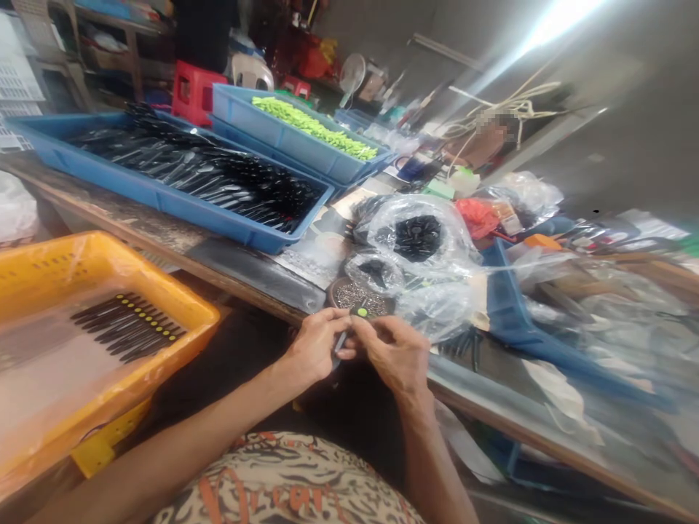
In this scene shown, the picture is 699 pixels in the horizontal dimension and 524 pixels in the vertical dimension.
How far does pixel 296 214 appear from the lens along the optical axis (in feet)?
1.485

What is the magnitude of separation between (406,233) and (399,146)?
30.93 inches

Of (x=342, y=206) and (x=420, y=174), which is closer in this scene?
(x=342, y=206)

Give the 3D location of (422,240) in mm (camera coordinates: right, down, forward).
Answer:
(150, -63, 543)

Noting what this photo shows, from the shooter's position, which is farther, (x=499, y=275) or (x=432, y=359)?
(x=499, y=275)

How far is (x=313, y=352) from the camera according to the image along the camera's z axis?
232 millimetres

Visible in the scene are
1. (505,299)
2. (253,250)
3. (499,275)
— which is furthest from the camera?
(499,275)

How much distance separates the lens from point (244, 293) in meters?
0.313

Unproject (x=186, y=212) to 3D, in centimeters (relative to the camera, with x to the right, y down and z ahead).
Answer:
(-24.2, -10.0, 30.0)

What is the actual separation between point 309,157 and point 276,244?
33.2cm

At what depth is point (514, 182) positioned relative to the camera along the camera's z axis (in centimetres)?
102.5

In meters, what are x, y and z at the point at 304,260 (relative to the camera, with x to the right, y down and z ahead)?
(-0.082, -0.002, 0.400)

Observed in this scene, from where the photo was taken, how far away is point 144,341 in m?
0.449

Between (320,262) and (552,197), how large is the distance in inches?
39.98

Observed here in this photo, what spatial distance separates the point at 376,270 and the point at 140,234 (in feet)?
1.250

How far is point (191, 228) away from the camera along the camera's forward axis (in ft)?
1.057

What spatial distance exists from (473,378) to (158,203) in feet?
1.923

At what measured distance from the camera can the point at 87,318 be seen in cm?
41.7

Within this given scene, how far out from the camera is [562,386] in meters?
0.463

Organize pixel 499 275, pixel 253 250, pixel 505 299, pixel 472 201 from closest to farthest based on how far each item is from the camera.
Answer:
pixel 253 250, pixel 505 299, pixel 499 275, pixel 472 201

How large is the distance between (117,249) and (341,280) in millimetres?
432

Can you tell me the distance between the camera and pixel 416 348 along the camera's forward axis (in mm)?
261
